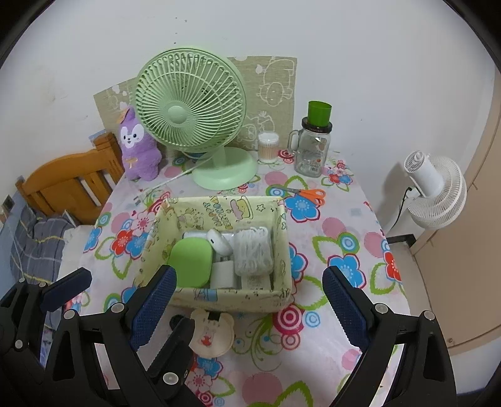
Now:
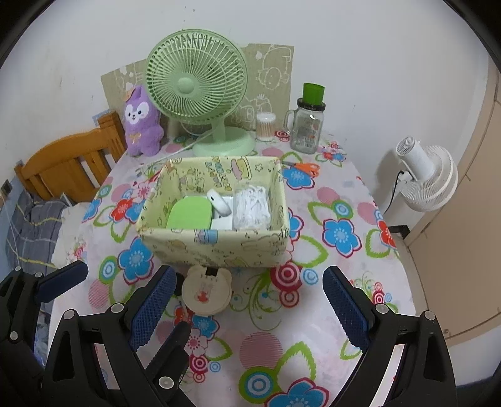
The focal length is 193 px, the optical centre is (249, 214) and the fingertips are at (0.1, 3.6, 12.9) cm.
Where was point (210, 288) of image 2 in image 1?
[213, 332]
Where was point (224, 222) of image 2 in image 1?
[225, 267]
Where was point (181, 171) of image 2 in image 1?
[179, 210]
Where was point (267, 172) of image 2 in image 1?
[270, 212]
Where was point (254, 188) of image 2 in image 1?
[256, 229]
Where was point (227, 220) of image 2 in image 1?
[228, 265]
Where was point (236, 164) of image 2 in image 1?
[236, 205]
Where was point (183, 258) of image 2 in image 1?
[185, 304]
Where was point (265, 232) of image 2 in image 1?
[266, 293]
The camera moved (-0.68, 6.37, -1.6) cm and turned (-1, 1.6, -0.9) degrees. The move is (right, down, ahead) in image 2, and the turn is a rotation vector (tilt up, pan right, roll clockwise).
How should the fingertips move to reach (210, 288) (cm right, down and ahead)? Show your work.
Match in image 1: (213, 332)
Lens distortion: too large to triangulate
Estimated depth ≈ 26.3 cm
Right of the camera ≈ -5.6 cm
Down from the camera ≈ 10.8 cm
From the fingertips = (right, down, depth) - fingertips = (-5.6, 10.8, 26.3) - (0.1, 3.6, 12.9) = (-5.7, 7.2, 13.4) cm
Between the fingers? no
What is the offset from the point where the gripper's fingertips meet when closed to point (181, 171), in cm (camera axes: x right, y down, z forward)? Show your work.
Match in image 1: (179, 210)
Lens distortion: too large to triangulate
Estimated depth ≈ 32.8 cm
Right of the camera ≈ -12.2 cm
Down from the camera ≈ -7.8 cm
From the fingertips = (right, down, depth) - fingertips = (-12.2, -7.8, 32.8) - (0.1, 3.6, 12.9) = (-12.3, -11.4, 19.9) cm
Between the fingers? no
